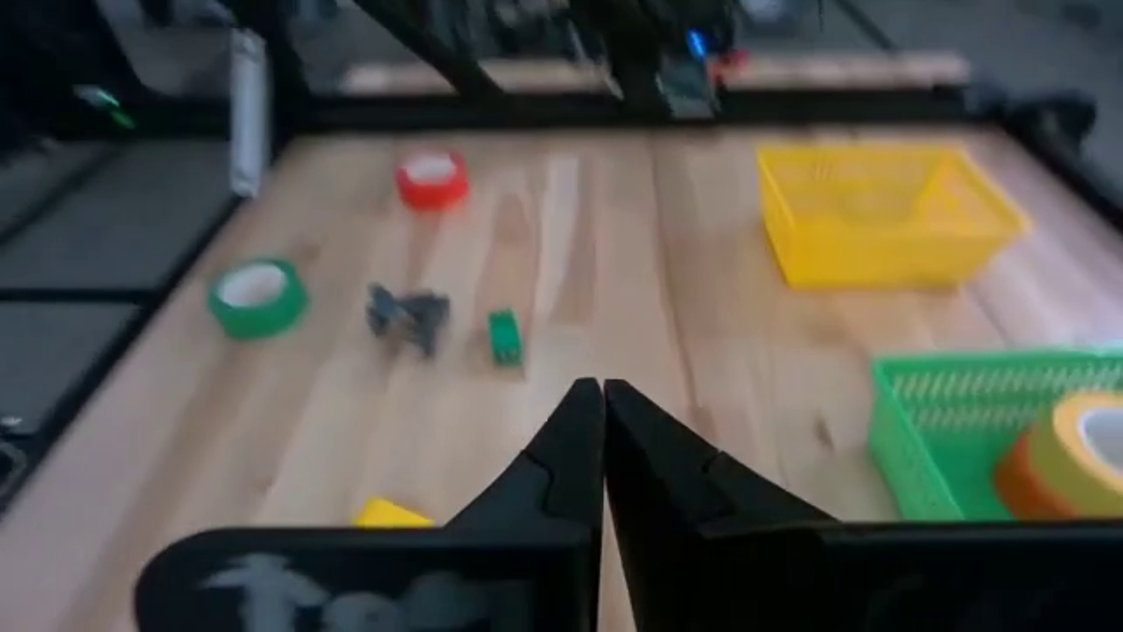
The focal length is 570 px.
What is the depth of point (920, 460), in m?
0.251
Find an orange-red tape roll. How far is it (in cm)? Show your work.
Location: (430, 176)
Edge pixels: (397, 180), (467, 180)
Size in the image = 467 - 397 = 70 px
Actual size ≈ 6.0 cm
Depth = focal length · actual size / size in the image = 570 · 6.0 / 70 = 48.9 cm
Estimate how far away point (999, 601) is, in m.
0.036
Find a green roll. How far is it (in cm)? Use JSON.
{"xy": [258, 295], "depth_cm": 39.2}
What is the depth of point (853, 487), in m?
0.296
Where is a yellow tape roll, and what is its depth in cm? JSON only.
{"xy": [1078, 438], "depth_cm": 25.5}
